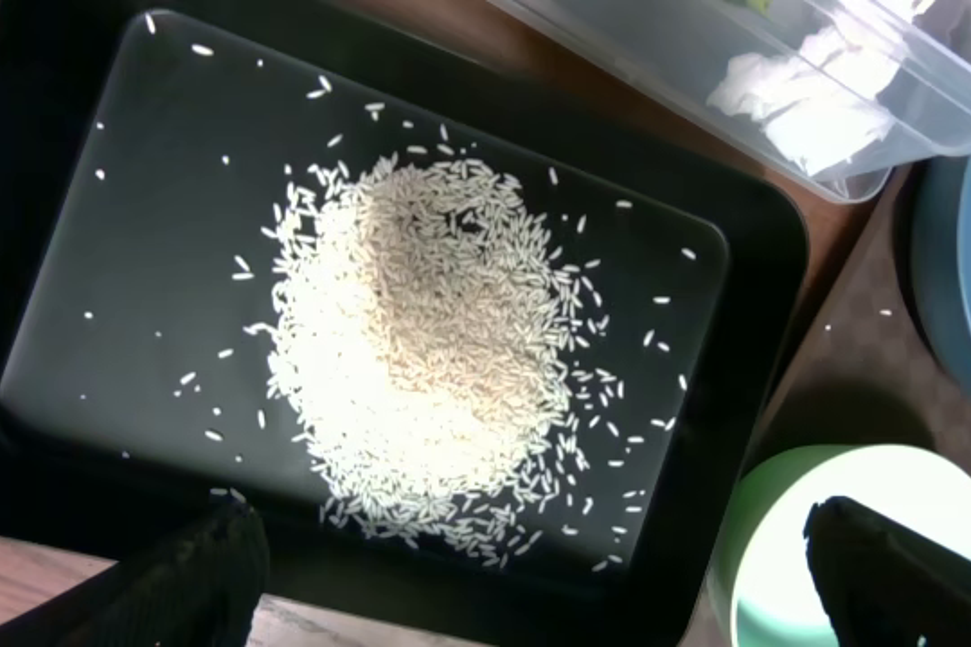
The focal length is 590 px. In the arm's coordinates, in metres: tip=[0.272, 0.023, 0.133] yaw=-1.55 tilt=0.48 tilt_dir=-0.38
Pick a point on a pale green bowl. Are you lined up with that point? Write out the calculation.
Pale green bowl: pixel (907, 482)
Where the gripper would land: (459, 403)
Error right in the picture: about 0.181 m
Error up in the picture: about -0.031 m
Picture right, in the arm's axes = (cos(yaw), sin(yaw)) = (cos(-1.55), sin(-1.55)) = (0.021, -1.000)
Picture up, in the arm's axes = (-sin(yaw), cos(yaw)) = (1.000, 0.021)
Move = error right * picture right + error up * picture up = 0.181 * (0.021, -1.000) + (-0.031) * (1.000, 0.021) = (-0.027, -0.182) m
New position = tip + move = (0.272, 0.023) + (-0.027, -0.182) = (0.245, -0.159) m
Distance to move = sqrt((-0.027)^2 + (-0.182)^2) = 0.184 m
Lined up (within 0.02 m)? 0.184 >= 0.02, so no
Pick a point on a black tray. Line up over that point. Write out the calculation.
Black tray: pixel (63, 496)
Where the gripper would land: (459, 403)
Error right in the picture: about -0.137 m
Error up in the picture: about -0.029 m
Picture right, in the arm's axes = (cos(yaw), sin(yaw)) = (cos(-1.55), sin(-1.55)) = (0.021, -1.000)
Picture up, in the arm's axes = (-sin(yaw), cos(yaw)) = (1.000, 0.021)
Move = error right * picture right + error up * picture up = -0.137 * (0.021, -1.000) + (-0.029) * (1.000, 0.021) = (-0.032, 0.136) m
New position = tip + move = (0.272, 0.023) + (-0.032, 0.136) = (0.240, 0.159) m
Distance to move = sqrt((-0.032)^2 + 0.136^2) = 0.140 m
Lined up to begin with (within 0.02 m)? 0.140 >= 0.02, so no
